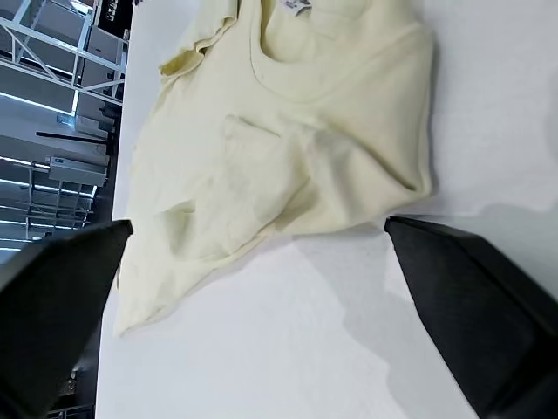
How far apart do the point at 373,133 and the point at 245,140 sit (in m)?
0.10

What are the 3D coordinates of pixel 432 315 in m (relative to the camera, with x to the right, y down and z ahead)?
(0.042, 0.026, 0.072)

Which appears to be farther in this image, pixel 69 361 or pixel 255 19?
pixel 255 19

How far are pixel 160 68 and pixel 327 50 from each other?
0.962 feet

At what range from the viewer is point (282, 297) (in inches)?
5.25

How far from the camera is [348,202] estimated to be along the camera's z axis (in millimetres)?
99

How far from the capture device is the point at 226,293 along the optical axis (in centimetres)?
17.3

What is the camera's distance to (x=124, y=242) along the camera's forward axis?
0.308ft

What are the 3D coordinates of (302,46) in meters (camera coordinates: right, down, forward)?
(0.014, -0.096, 0.145)

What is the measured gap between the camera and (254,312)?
0.15 metres

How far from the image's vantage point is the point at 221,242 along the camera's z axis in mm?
174

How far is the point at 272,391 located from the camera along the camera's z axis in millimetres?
131

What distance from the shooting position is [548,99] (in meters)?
0.07

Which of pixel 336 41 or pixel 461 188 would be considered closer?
pixel 461 188

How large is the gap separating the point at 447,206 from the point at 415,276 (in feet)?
0.09

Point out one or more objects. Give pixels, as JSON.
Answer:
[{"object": "shirt", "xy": [288, 131]}]

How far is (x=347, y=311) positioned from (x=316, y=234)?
0.04 metres

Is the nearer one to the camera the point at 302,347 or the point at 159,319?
the point at 302,347
